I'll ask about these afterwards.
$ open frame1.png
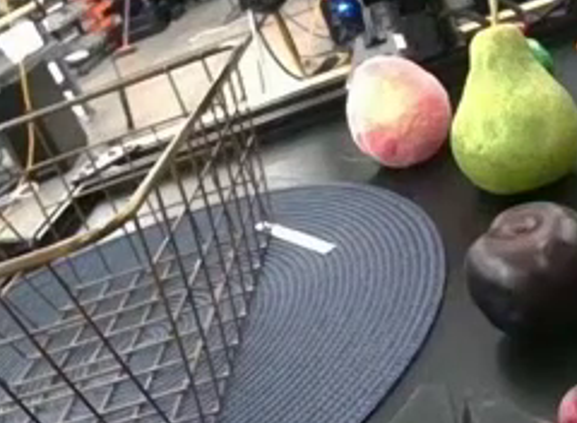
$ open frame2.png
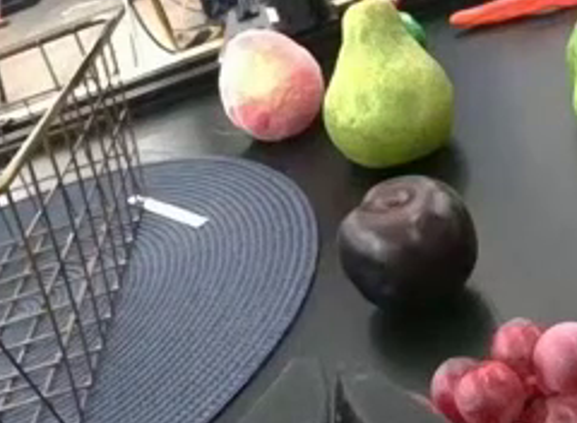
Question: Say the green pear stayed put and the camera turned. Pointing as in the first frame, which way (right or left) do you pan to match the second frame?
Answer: Right.

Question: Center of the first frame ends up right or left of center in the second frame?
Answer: Left.

